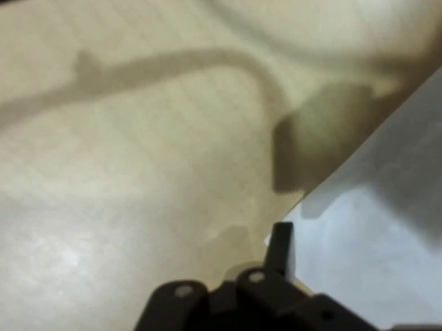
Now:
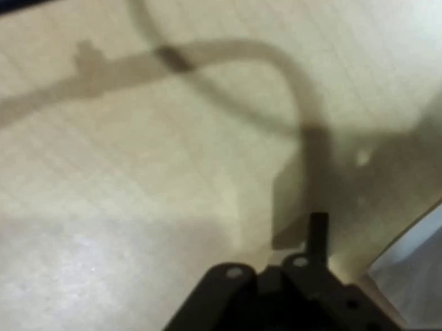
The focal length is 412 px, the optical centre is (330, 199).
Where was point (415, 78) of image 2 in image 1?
[290, 61]
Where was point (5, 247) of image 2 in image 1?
out of view
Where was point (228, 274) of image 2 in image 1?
on the gripper
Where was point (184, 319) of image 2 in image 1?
on the gripper
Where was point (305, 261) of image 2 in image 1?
on the gripper
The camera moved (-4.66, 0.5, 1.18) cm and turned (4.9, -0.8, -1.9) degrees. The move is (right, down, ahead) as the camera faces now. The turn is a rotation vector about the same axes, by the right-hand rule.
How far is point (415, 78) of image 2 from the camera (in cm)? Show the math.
In image 1: (290, 61)
Lens distortion: small
With the camera's turn undone = (290, 61) rotated by (-4.9, 0.8, 1.9) degrees = (301, 98)
Parallax in x = 301 - 415 = -114 px
Pixels from centre = 301 - 330 = -29 px
Depth = (focal length * move right - pixels from centre * move ahead) / parallax = (412 * (-4.66) - (-29) * 1.18) / (-114) = (-1919.92 - (-34.22)) / (-114) = -1885.7 / (-114) = 16.5 cm
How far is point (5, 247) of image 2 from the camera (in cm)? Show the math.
In image 1: out of view, so can't triangulate
Estimated depth: about 15.0 cm
